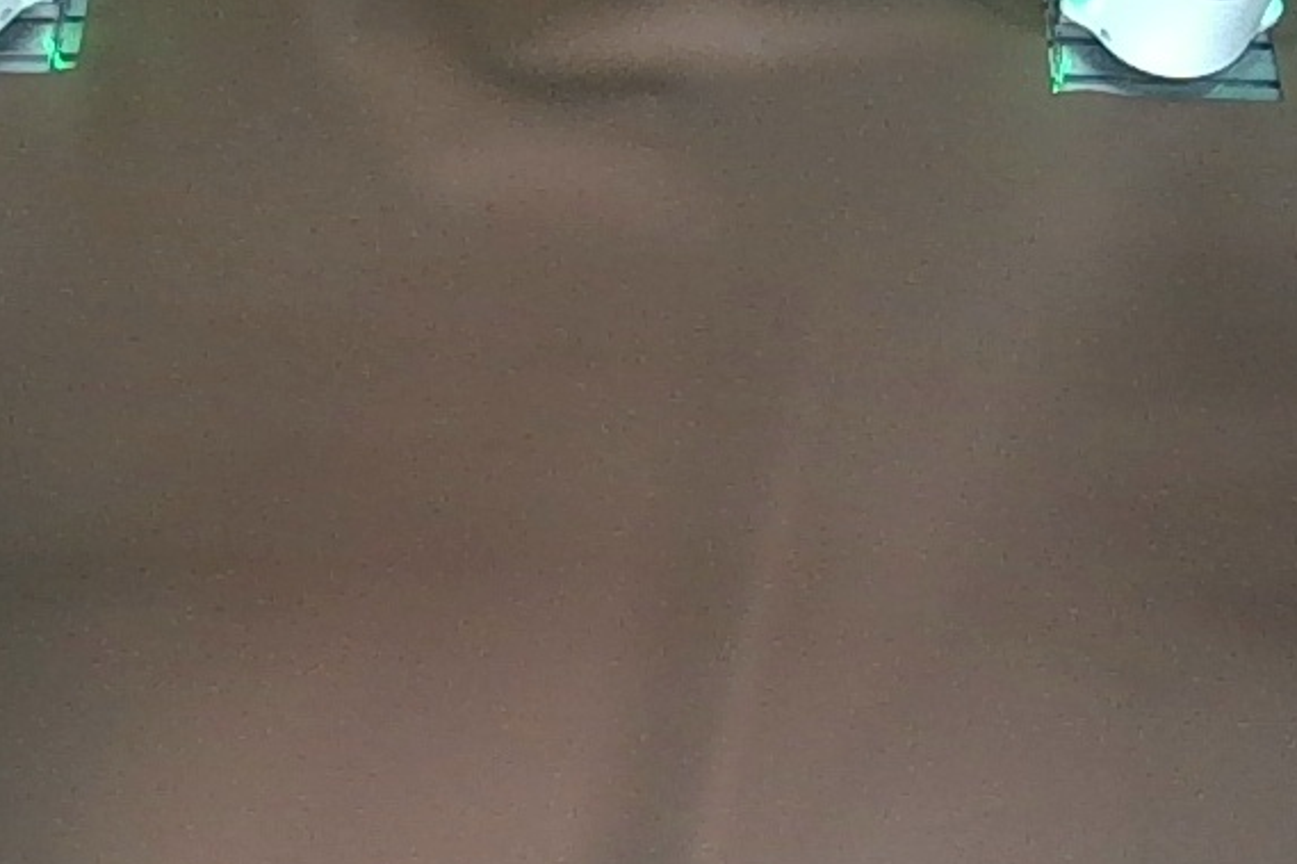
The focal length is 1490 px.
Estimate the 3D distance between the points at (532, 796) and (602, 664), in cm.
11.0
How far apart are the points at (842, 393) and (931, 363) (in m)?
0.075
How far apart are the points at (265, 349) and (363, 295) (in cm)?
8.9
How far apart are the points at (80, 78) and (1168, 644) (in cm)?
97.4
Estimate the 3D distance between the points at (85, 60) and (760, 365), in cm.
62.2
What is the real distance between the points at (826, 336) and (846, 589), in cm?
21.0
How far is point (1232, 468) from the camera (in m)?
1.136
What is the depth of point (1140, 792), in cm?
105.3
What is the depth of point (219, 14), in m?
1.264
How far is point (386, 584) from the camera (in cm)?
110.5
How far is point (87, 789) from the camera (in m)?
1.056
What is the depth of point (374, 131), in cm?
123.0
